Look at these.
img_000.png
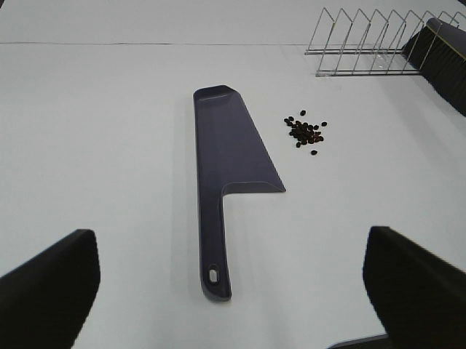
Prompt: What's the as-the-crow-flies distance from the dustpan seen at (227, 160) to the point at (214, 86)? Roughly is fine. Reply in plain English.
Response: I get 15 centimeters.

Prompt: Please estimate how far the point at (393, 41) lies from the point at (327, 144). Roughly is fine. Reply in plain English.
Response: Around 36 centimeters.

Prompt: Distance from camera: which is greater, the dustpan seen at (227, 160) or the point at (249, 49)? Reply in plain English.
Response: The point at (249, 49) is further away.

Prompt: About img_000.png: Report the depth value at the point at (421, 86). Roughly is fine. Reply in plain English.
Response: That's 66 centimeters.

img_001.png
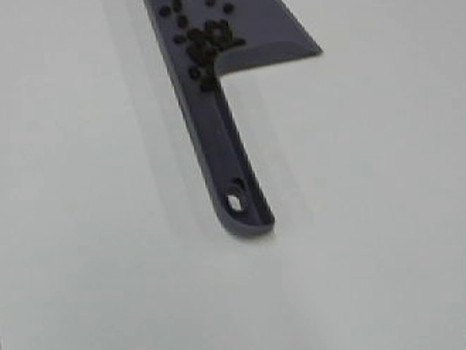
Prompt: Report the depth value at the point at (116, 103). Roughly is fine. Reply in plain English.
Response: About 47 centimeters.

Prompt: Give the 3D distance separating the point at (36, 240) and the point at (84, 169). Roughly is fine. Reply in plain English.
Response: Around 6 centimeters, point to point.

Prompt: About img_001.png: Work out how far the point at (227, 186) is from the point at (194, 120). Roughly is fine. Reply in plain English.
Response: 6 centimeters or so.

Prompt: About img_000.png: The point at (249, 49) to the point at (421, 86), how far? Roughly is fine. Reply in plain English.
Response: It's about 32 centimeters.

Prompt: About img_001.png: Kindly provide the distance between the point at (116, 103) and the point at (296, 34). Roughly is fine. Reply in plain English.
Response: Straight line: 14 centimeters.

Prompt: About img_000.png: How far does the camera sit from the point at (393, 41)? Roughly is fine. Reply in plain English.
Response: About 75 centimeters from the camera.

